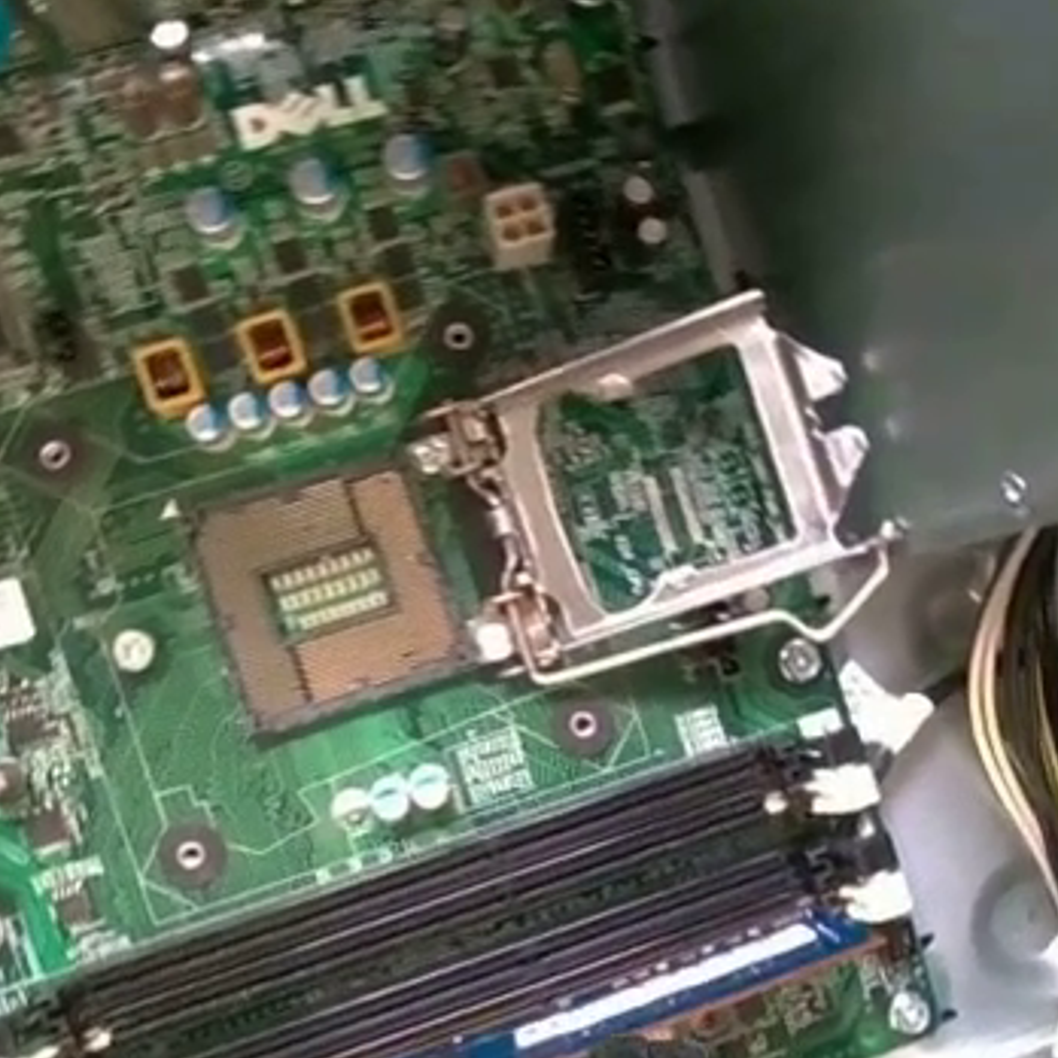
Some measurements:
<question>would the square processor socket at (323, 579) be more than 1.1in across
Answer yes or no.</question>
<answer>yes</answer>
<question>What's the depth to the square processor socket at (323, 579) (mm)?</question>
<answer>~218mm</answer>
